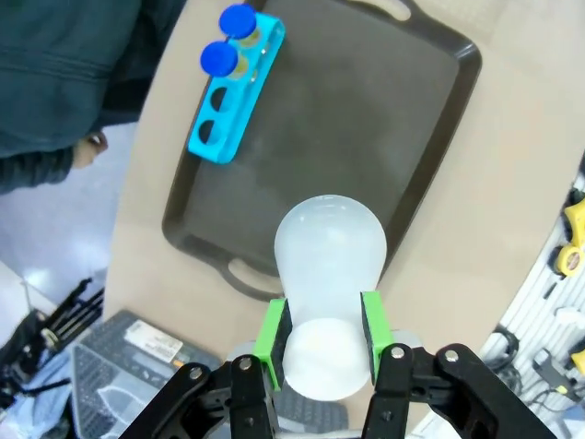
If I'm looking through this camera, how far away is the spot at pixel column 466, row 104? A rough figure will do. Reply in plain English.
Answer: The spot at pixel column 466, row 104 lies at roughly 33 centimeters from the camera.
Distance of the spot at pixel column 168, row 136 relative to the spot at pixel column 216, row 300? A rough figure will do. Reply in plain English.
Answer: The straight-line distance between the spot at pixel column 216, row 300 and the spot at pixel column 168, row 136 is 24 centimeters.
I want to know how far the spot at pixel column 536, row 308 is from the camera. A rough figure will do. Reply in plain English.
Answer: Measured from the camera, the spot at pixel column 536, row 308 is 55 centimeters away.
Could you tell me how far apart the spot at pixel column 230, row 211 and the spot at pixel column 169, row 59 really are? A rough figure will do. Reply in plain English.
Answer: The actual distance between the spot at pixel column 230, row 211 and the spot at pixel column 169, row 59 is close to 22 centimeters.
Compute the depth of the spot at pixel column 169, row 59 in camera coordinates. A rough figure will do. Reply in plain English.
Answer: The camera depth at the spot at pixel column 169, row 59 is 39 centimeters.
